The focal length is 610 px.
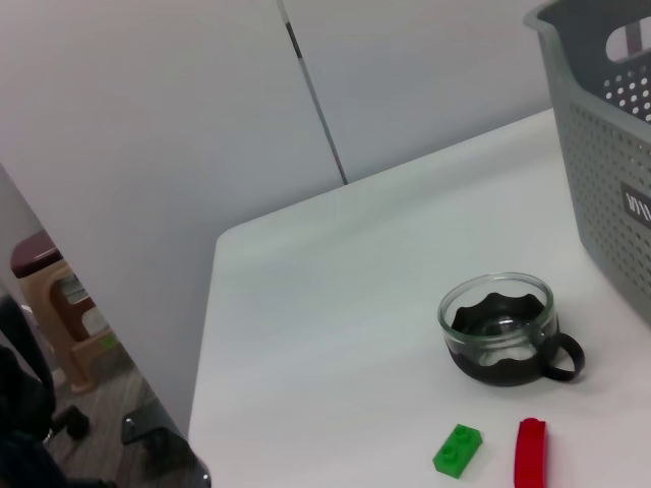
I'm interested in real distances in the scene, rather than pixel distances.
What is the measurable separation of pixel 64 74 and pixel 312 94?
0.291 metres

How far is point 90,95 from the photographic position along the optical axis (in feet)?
2.421

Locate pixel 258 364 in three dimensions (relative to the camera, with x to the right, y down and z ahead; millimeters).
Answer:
(-63, 102, 535)

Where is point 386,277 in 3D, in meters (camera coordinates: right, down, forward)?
(0.051, 0.029, 0.583)

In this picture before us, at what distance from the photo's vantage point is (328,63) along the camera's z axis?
0.750 meters

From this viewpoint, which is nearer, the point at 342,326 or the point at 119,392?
the point at 342,326

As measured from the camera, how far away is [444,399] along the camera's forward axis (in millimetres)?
424

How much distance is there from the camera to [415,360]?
1.535 feet

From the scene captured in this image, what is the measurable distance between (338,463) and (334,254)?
283 mm

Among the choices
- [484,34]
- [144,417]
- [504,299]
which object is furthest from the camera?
[144,417]

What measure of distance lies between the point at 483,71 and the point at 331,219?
271mm

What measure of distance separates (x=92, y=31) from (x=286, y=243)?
32.5 centimetres

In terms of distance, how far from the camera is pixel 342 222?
2.358ft

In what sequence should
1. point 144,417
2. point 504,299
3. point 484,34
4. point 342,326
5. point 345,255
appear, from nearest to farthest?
1. point 504,299
2. point 342,326
3. point 345,255
4. point 484,34
5. point 144,417

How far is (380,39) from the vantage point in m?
0.743

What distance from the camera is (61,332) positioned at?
2051mm

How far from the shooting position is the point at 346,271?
617 mm

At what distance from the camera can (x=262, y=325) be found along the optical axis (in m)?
0.586

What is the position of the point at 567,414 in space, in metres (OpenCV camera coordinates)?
(0.143, 0.102, 0.378)

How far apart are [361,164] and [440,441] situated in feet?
1.599

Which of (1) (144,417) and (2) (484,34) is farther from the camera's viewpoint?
(1) (144,417)

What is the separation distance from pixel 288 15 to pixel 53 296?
1.624 metres

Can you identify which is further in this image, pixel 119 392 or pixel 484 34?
pixel 119 392
